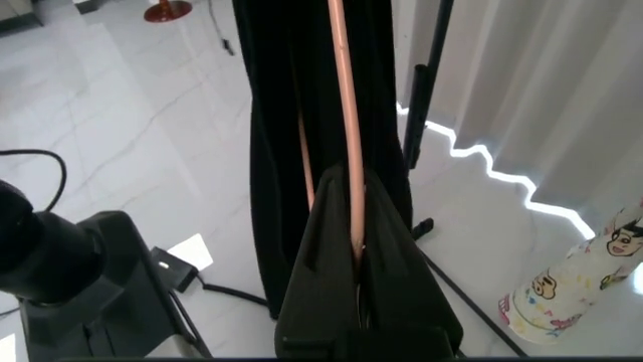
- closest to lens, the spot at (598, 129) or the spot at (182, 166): The spot at (598, 129)
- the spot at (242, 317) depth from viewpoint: 4 feet
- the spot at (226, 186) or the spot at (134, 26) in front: The spot at (226, 186)
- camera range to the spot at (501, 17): 3 feet
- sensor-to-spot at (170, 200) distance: 5 feet
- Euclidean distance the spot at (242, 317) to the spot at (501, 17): 4 feet
